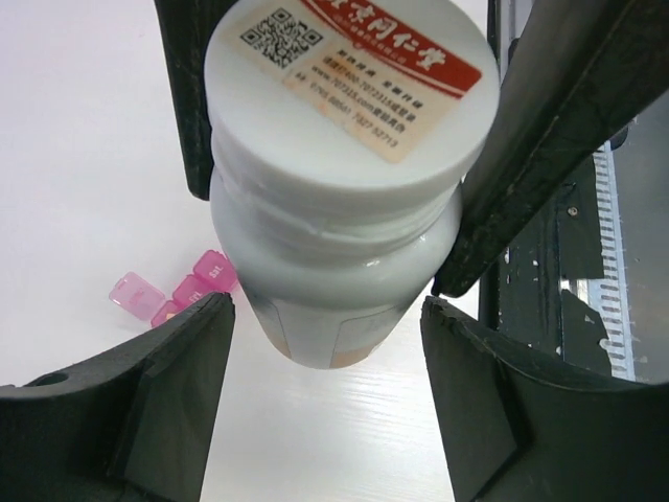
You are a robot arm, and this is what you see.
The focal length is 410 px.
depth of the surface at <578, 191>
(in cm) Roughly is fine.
Roughly 44 cm.

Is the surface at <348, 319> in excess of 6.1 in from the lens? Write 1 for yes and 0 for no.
0

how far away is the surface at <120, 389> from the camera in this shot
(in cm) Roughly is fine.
I'd estimate 7 cm.

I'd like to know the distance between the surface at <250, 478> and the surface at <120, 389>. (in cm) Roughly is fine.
Around 31 cm.

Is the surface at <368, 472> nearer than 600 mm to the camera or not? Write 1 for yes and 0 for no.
1

